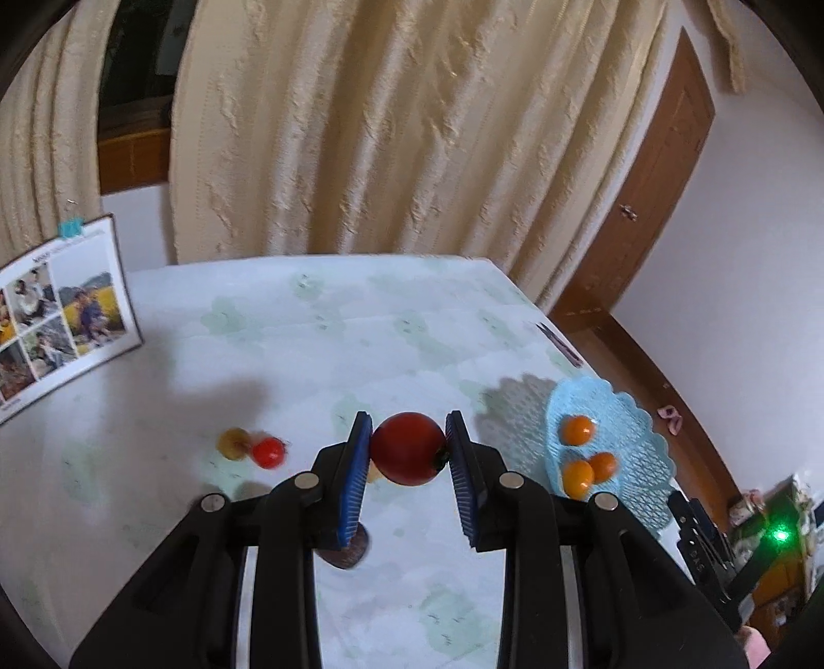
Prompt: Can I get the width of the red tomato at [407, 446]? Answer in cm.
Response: 2.8

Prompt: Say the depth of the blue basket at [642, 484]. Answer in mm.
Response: 281

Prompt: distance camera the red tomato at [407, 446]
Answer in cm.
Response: 10.8

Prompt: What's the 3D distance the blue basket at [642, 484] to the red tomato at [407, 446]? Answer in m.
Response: 0.364

